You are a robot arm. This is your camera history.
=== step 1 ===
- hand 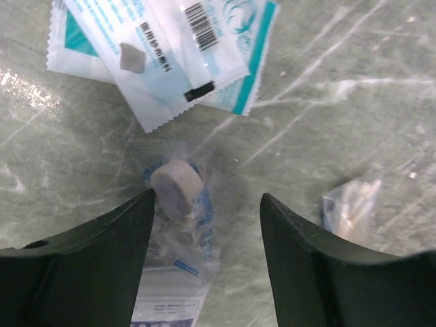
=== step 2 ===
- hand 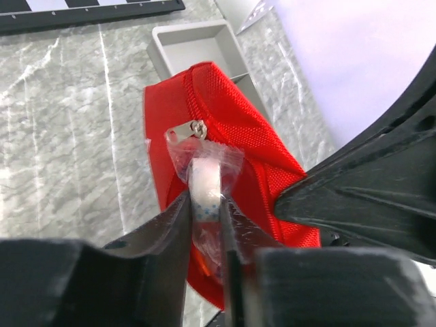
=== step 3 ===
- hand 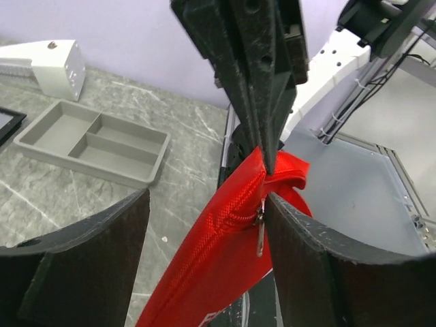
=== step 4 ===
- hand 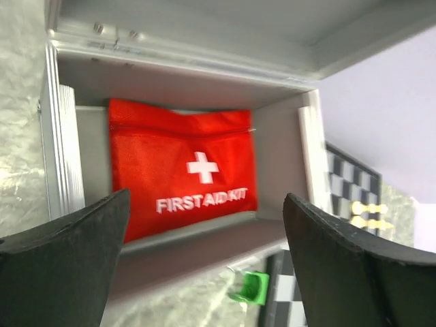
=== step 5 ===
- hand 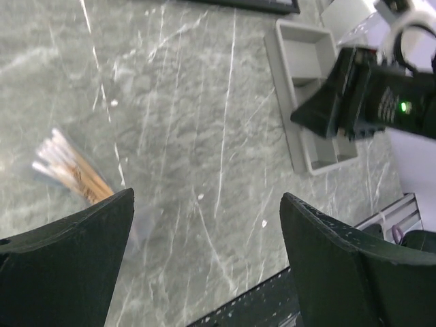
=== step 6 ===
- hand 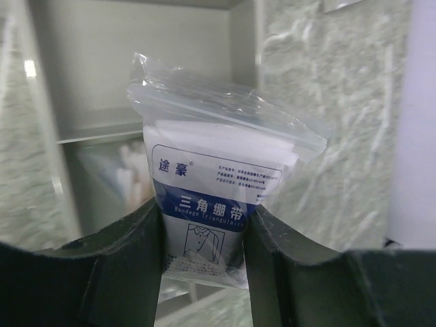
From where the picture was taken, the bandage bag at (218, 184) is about eleven centimetres away.
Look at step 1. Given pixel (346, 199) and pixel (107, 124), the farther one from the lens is pixel (346, 199).
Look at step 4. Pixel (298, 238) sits twelve centimetres from the camera.
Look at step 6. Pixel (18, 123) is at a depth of sixteen centimetres.
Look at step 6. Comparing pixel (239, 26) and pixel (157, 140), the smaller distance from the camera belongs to pixel (157, 140).
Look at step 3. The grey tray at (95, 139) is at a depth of fifty centimetres.
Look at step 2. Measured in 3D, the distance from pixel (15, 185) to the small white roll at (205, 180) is twenty-one centimetres.
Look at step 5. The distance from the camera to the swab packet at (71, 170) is twenty-three centimetres.
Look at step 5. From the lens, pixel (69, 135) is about twenty-five centimetres away.
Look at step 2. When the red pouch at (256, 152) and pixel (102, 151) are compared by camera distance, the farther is pixel (102, 151).
